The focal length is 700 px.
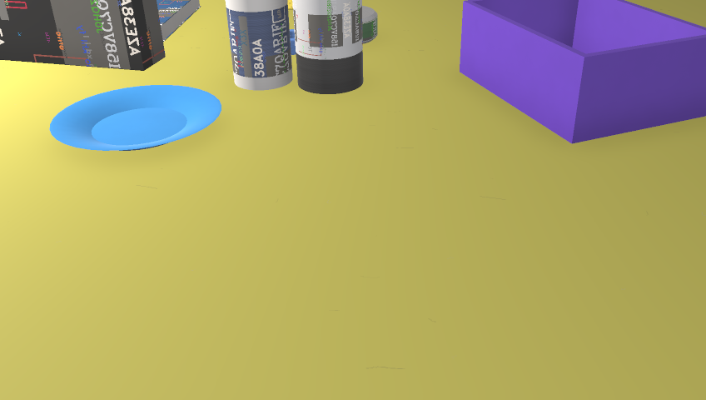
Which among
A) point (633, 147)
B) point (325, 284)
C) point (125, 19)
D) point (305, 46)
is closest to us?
point (325, 284)

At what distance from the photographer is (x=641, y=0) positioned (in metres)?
1.102

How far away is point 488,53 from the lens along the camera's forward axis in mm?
768

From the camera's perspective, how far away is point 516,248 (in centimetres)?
51.0

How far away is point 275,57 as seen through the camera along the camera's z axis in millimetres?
786

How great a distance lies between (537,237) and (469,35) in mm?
350

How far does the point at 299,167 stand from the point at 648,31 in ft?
1.345

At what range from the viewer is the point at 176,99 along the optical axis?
75.3 centimetres

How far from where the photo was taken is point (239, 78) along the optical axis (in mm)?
803

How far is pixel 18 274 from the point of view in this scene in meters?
0.496

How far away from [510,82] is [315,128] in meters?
0.212

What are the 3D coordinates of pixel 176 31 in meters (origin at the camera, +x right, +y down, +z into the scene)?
(-0.254, -0.243, 1.013)

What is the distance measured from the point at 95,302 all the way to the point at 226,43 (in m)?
0.563

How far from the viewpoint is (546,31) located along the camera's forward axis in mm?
847

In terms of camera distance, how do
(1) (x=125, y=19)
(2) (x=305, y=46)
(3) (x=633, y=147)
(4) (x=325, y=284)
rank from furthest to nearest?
1. (1) (x=125, y=19)
2. (2) (x=305, y=46)
3. (3) (x=633, y=147)
4. (4) (x=325, y=284)

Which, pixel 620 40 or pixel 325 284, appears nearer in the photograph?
pixel 325 284

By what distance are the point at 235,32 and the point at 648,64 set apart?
427 millimetres

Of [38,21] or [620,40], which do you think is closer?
[620,40]

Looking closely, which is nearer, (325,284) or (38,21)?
(325,284)

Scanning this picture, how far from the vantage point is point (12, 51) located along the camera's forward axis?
0.904m

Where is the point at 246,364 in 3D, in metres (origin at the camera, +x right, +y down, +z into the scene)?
(-0.062, 0.096, 0.412)

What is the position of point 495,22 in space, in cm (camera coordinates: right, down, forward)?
(15.0, -18.7, 74.1)

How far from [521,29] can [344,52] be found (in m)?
0.189
